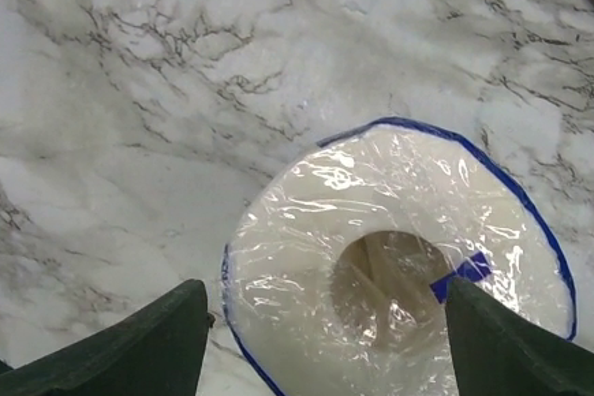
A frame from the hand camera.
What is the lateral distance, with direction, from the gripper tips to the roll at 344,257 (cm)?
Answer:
Right 0.6 centimetres.
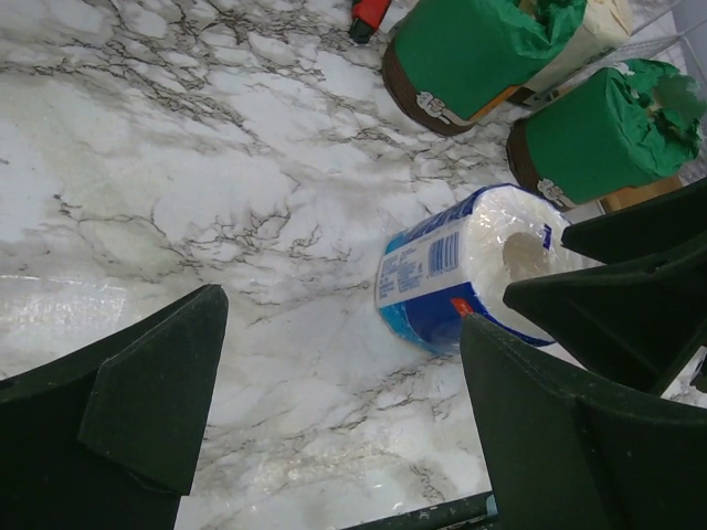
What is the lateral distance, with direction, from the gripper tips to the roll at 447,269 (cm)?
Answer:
Right 6.2 centimetres.
